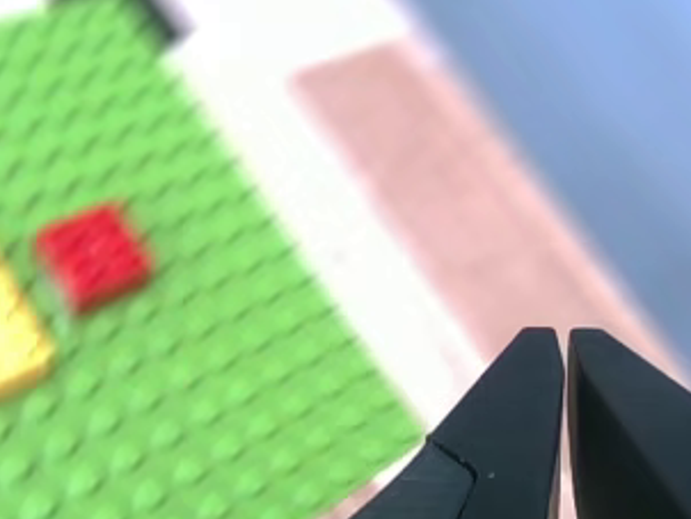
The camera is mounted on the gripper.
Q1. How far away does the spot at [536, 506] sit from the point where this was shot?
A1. Somewhere near 6.3 centimetres.

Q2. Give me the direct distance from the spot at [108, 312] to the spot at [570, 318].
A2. It comes to 21.4 centimetres.

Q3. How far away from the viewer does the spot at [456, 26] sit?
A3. 123.1 centimetres.

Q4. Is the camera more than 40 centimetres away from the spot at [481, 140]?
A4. Yep.

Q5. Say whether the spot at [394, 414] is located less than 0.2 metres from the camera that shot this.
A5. Nope.

